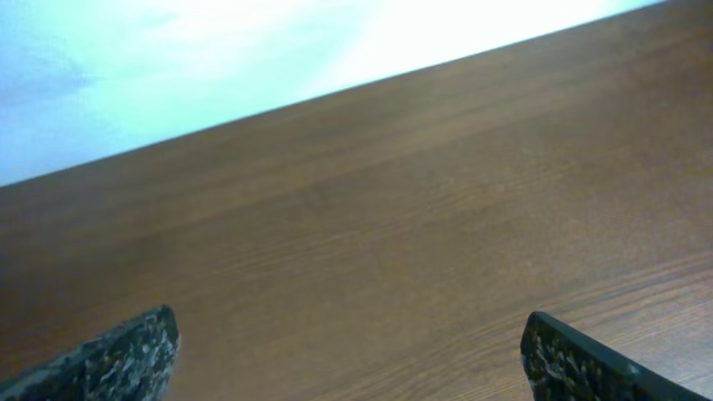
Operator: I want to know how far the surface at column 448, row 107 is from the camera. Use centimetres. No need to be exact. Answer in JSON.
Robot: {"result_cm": 53}
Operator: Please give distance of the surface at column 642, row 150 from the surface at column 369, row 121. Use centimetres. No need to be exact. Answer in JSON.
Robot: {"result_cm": 37}
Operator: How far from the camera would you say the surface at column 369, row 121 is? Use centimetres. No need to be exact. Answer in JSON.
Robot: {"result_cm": 52}
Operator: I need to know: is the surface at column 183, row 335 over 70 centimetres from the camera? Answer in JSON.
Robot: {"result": false}
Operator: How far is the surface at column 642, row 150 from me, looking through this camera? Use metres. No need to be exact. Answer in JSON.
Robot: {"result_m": 0.47}
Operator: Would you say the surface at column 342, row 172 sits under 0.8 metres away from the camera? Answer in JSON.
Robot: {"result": true}
